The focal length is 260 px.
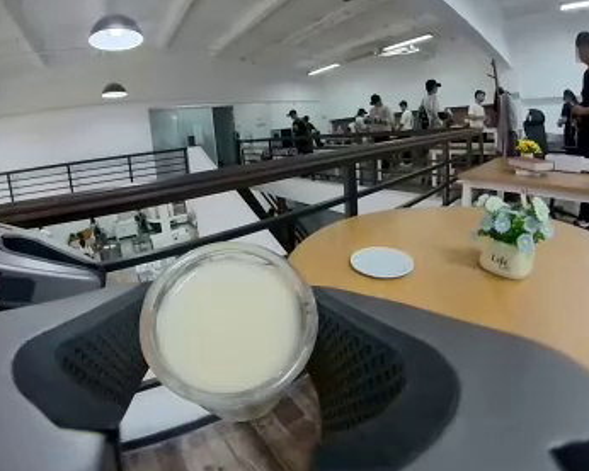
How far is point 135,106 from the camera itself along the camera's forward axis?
182.96 inches

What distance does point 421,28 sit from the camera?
4.491 m

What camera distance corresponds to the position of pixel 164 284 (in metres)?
0.081

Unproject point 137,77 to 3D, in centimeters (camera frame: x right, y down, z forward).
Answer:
(-355.2, -353.5, 438.6)

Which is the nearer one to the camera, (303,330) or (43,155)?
(303,330)

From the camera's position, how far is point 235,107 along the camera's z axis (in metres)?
6.087

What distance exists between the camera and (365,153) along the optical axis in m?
1.233

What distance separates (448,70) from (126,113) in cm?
756.0

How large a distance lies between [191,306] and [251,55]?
7.232m

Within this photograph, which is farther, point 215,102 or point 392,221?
point 215,102

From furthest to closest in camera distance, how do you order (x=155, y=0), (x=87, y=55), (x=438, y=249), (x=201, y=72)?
(x=201, y=72) → (x=87, y=55) → (x=155, y=0) → (x=438, y=249)

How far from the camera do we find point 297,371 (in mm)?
85

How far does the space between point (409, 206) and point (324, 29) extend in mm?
5143

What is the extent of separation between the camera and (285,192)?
17.960ft

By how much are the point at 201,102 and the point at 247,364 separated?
266.77 inches

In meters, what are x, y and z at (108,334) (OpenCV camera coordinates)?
(-0.052, 0.032, 0.063)

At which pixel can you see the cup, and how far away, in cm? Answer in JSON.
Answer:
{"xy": [228, 327], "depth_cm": 8.3}

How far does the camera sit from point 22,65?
8.743 feet
